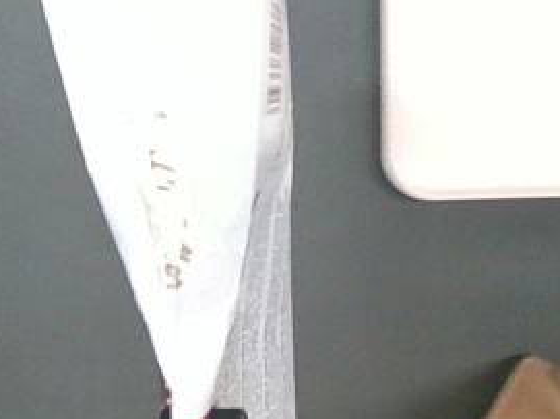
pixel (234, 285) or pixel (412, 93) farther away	pixel (412, 93)
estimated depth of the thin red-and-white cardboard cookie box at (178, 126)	136 mm
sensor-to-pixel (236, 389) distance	154 mm
